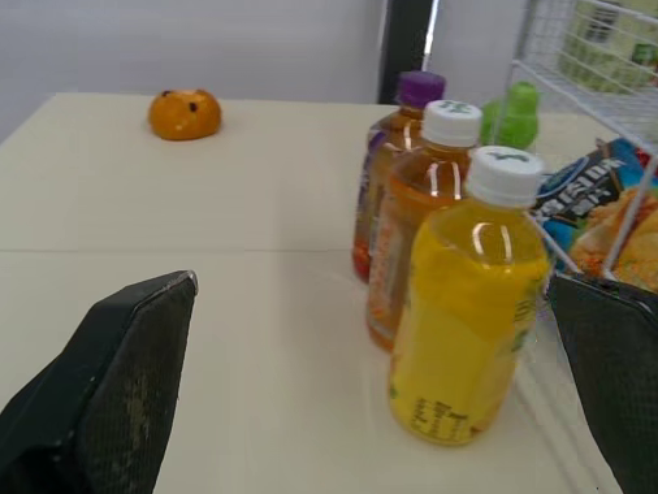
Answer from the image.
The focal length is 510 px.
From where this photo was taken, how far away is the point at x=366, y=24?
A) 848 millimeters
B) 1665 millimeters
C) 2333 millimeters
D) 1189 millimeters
A)

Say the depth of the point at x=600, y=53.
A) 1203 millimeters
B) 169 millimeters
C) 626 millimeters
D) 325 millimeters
D)

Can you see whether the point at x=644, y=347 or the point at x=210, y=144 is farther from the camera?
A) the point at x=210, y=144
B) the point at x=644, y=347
A)

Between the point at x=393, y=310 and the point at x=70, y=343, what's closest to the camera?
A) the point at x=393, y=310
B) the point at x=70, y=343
B)

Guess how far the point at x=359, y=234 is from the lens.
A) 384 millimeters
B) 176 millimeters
A)

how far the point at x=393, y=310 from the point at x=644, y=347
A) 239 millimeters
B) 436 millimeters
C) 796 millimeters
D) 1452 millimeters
A)

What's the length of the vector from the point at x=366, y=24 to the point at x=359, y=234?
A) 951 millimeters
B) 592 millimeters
B)

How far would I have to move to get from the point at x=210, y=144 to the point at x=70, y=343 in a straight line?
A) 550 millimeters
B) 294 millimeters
A)

